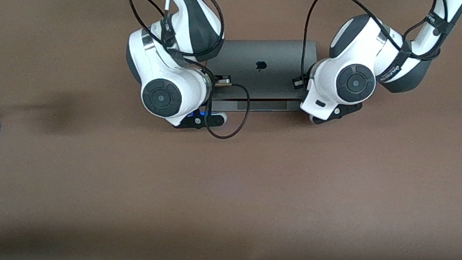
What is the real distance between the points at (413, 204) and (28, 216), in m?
0.975
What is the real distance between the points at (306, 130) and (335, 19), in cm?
35.3
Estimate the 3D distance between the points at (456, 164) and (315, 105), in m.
0.474
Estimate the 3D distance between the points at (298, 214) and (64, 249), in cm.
58.6
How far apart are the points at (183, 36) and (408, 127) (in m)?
0.675
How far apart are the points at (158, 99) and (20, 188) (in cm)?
62.2
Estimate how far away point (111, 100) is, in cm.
110.4
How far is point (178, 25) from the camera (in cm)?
69.3
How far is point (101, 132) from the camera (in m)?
1.075
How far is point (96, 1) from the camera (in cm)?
120.4
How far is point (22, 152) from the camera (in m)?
1.054
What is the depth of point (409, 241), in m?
0.983
